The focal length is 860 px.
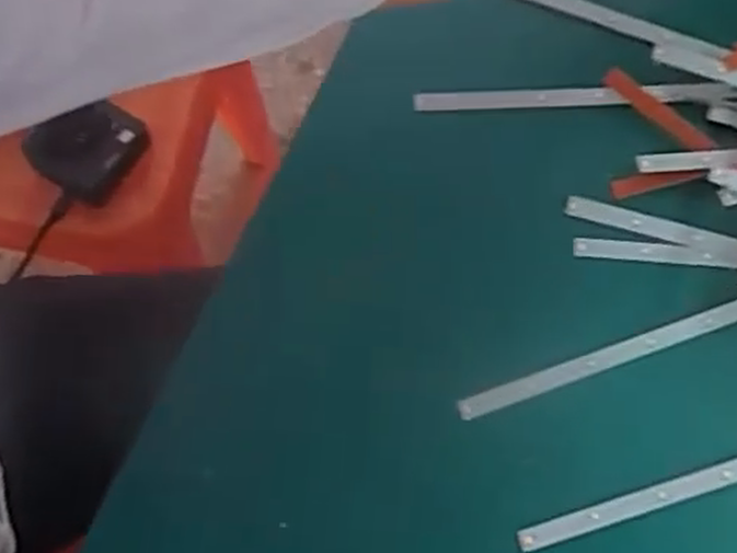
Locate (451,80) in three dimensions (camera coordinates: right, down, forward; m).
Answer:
(0.046, -0.109, 0.476)

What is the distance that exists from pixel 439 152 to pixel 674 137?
0.130m

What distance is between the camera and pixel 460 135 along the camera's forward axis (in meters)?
0.468

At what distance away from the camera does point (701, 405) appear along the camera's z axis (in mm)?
422

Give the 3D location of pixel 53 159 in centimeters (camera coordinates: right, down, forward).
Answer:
(-26.6, -9.9, 72.6)

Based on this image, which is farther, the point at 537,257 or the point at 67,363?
the point at 67,363

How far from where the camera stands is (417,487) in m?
0.408

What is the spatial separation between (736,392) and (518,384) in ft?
0.356

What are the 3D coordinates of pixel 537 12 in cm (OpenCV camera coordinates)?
(9.8, -15.3, 49.3)

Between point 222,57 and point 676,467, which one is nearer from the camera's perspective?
point 222,57

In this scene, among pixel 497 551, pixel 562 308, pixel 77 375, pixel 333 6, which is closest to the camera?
pixel 333 6

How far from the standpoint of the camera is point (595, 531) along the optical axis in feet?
1.312

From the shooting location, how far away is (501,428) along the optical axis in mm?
417

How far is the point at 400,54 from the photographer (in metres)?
0.474

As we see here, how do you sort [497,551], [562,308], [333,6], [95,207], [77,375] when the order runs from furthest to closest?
[95,207], [77,375], [562,308], [497,551], [333,6]

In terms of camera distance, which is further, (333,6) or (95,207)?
(95,207)

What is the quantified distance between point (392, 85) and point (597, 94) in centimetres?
11.6

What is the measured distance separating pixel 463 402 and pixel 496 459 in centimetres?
3.1

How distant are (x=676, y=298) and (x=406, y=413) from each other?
15.3 cm

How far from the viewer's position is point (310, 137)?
45.1 centimetres

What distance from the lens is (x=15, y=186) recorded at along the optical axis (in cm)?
72.8

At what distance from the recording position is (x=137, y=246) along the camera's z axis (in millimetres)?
785

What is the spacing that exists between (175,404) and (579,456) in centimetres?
19.7
